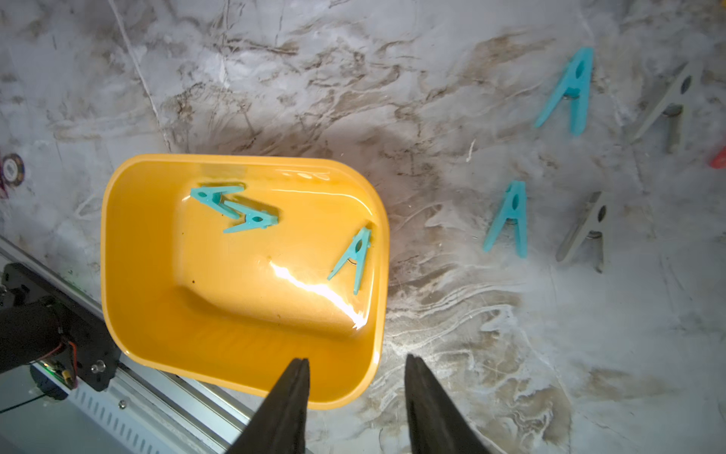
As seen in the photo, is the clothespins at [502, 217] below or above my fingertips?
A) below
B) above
B
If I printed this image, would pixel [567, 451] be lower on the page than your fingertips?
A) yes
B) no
A
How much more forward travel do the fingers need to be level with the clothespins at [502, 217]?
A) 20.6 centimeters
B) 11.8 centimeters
B
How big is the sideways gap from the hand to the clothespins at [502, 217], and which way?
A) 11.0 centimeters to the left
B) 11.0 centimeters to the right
B
